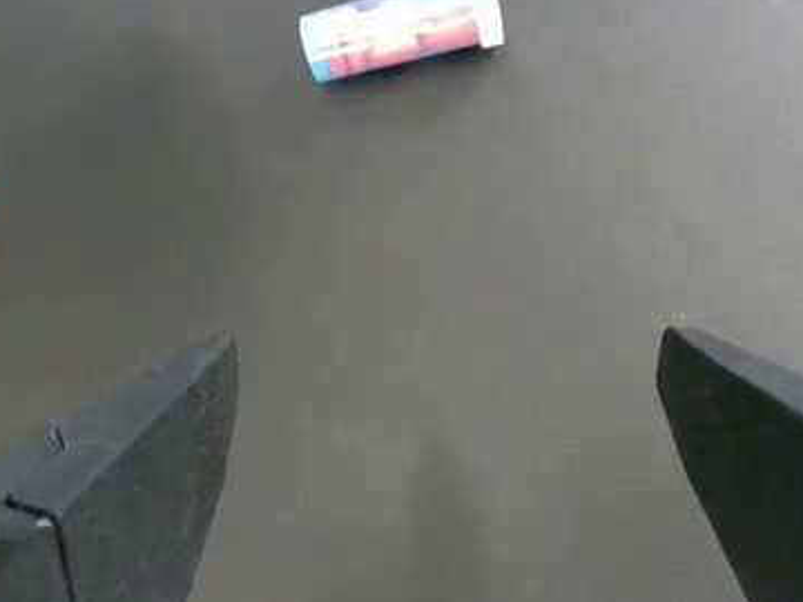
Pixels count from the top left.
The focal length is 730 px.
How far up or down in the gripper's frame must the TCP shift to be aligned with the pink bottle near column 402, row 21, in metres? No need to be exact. 0.04 up
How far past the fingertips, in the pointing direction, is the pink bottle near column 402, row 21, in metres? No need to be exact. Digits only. 0.14
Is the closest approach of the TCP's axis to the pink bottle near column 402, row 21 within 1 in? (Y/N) N
